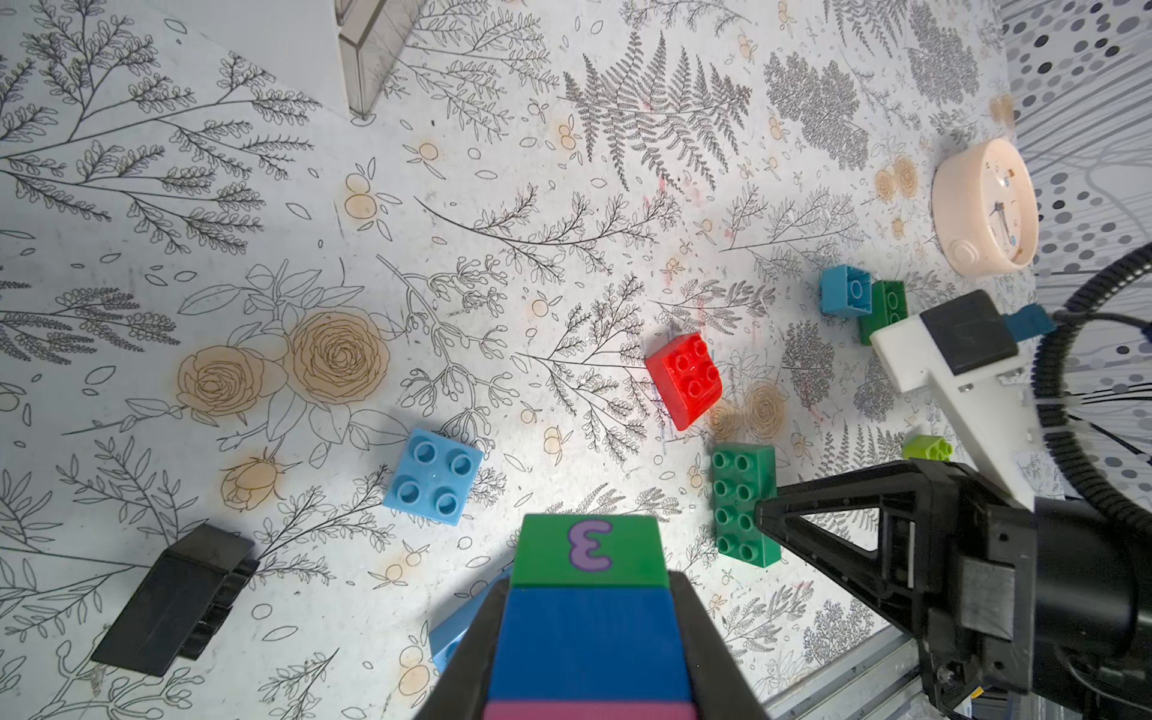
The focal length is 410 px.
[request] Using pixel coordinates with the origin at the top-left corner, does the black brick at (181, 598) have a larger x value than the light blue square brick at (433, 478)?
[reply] no
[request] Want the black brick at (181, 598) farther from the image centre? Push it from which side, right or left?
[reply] right
